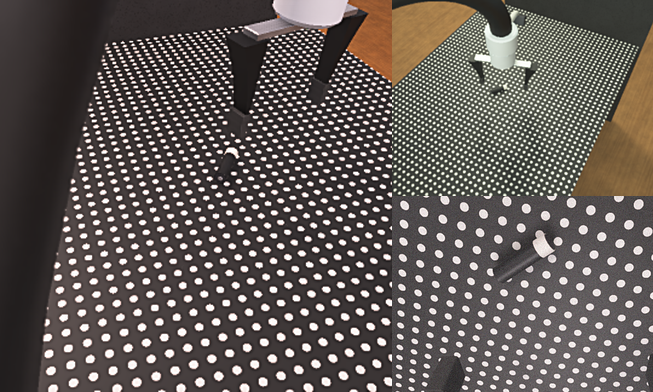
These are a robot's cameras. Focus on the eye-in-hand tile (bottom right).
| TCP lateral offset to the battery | left: 2.4 centimetres |
